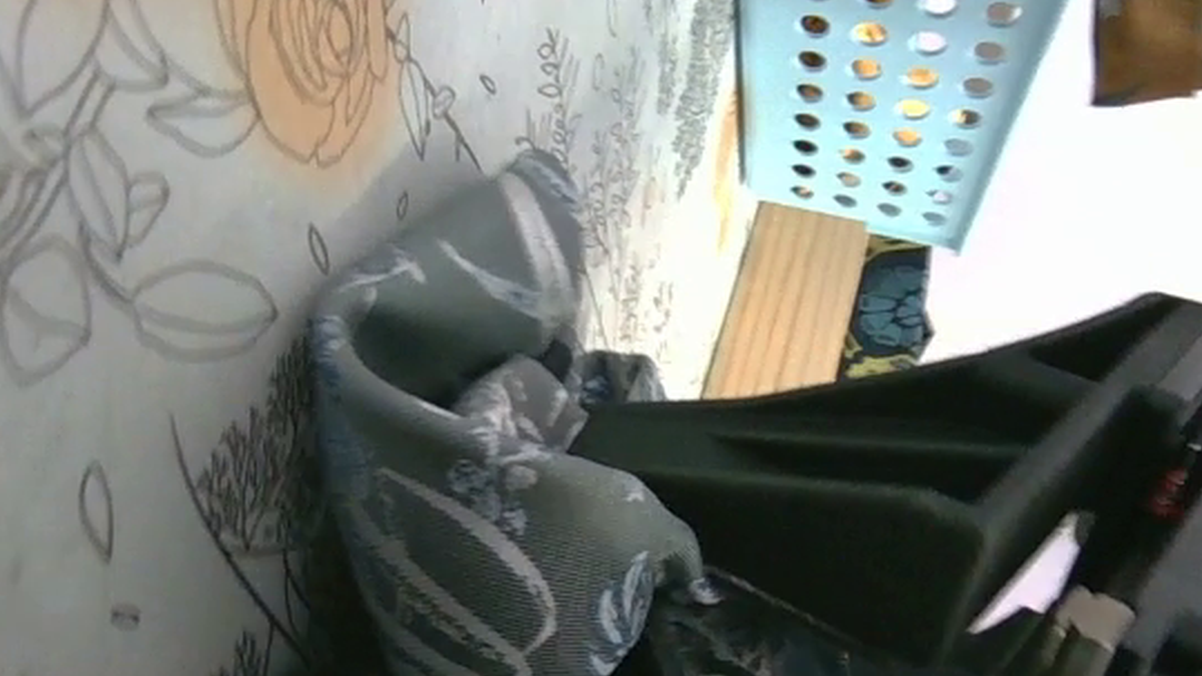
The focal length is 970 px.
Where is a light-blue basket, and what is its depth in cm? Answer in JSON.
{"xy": [895, 25], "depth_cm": 25.6}
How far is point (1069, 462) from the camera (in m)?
0.117
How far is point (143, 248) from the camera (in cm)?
7.7
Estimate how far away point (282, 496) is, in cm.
10.7
